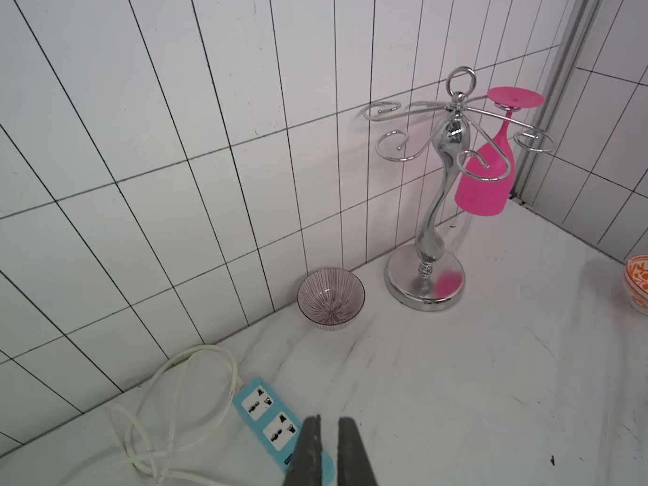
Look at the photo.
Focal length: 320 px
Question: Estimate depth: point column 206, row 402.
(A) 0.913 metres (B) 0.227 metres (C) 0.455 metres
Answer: C

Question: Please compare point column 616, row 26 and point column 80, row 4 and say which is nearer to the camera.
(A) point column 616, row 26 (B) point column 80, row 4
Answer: B

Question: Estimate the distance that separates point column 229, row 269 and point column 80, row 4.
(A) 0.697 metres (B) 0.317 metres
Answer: B

